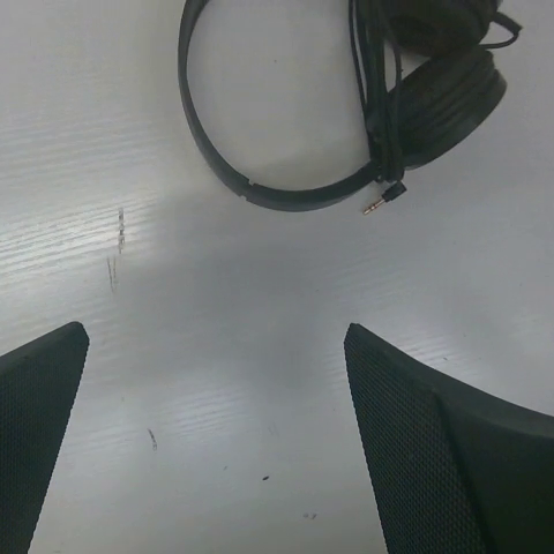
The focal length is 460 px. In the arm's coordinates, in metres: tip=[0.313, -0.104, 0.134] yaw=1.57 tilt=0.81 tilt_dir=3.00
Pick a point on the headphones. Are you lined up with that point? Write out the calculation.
Headphones: at (417, 120)
Going straight down, the gripper lands at: (192, 292)
Gap right in the picture ≈ 0.109 m
Gap up in the picture ≈ 0.091 m
Picture right, in the arm's axes = (cos(yaw), sin(yaw)) = (cos(1.57), sin(1.57)) = (0.001, 1.000)
Picture up, in the arm's axes = (-sin(yaw), cos(yaw)) = (-1.000, 0.001)
Move = gap right × picture right + gap up × picture up = 0.109 × (0.001, 1.000) + 0.091 × (-1.000, 0.001) = (-0.091, 0.109) m
New position = tip + move = (0.313, -0.104) + (-0.091, 0.109) = (0.222, 0.005) m
Distance to move = √((-0.091)² + 0.109²) = 0.142 m
Lined up (within 0.02 m)? 0.142 ≥ 0.02, so no
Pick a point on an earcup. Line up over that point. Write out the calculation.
Earcup: at (429, 28)
Going straight down, the gripper lands at: (192, 292)
Gap right in the picture ≈ 0.120 m
Gap up in the picture ≈ 0.141 m
Picture right, in the arm's axes = (cos(yaw), sin(yaw)) = (cos(1.57), sin(1.57)) = (0.001, 1.000)
Picture up, in the arm's axes = (-sin(yaw), cos(yaw)) = (-1.000, 0.001)
Move = gap right × picture right + gap up × picture up = 0.120 × (0.001, 1.000) + 0.141 × (-1.000, 0.001) = (-0.141, 0.120) m
New position = tip + move = (0.313, -0.104) + (-0.141, 0.120) = (0.172, 0.016) m
Distance to move = √((-0.141)² + 0.120²) = 0.185 m
Lined up before moving (within 0.02 m)? 0.185 ≥ 0.02, so no
